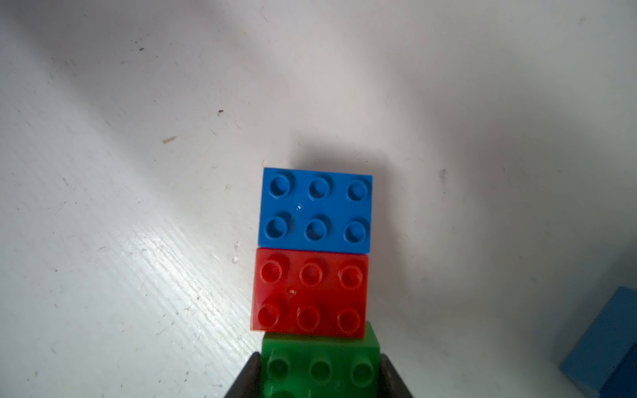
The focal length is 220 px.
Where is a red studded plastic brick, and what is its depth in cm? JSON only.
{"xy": [310, 286], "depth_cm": 8.1}
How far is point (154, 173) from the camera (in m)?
0.117
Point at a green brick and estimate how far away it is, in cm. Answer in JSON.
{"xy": [313, 366], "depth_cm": 7.5}
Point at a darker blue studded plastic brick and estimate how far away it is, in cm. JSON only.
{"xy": [315, 205], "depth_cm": 8.5}
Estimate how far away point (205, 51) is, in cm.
11.3
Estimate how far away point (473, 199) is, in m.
0.127
